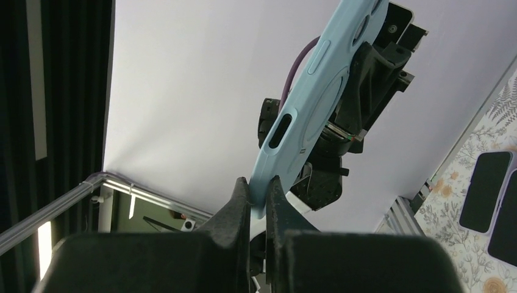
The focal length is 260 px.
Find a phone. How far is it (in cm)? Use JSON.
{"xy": [494, 167], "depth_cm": 45.9}
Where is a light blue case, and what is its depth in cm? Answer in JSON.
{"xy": [316, 91], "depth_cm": 12.9}
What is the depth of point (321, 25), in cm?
62.3
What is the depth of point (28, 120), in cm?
178.9
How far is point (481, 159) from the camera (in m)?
0.494
